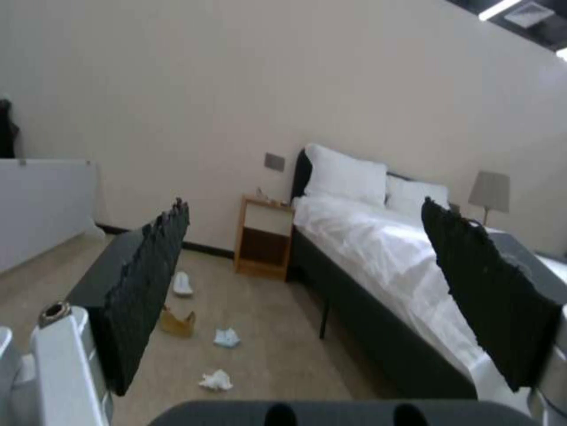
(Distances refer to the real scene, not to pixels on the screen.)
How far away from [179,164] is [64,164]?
0.79 metres

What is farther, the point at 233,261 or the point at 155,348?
the point at 233,261

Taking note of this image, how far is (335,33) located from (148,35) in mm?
1511

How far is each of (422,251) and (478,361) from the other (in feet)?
1.02

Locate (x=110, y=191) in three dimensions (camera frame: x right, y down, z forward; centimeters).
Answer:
(-136.6, -12.4, 225.3)

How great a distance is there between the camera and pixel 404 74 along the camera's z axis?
2617 millimetres

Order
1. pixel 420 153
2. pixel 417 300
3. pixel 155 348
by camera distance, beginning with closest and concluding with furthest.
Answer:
pixel 417 300
pixel 155 348
pixel 420 153

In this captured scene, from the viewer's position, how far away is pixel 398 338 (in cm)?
101.6

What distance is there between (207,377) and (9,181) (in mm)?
1138

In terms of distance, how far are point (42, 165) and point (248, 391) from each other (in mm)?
1405

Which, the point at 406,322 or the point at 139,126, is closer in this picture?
the point at 406,322

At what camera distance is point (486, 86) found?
280.0 cm

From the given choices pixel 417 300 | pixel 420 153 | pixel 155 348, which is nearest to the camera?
pixel 417 300

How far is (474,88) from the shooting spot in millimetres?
2777

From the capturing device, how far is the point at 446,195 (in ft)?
9.10

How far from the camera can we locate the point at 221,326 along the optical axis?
1.44 metres

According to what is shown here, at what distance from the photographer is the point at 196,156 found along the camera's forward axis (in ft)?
7.78

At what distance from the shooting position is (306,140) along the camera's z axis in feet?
8.37

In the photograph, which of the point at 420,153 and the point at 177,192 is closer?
the point at 177,192

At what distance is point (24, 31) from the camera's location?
2043 millimetres

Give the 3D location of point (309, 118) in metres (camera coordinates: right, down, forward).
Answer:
(0.220, -0.620, 2.529)

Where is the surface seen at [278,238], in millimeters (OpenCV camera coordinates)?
(-44, 147, 2268)

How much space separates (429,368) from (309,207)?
1222mm
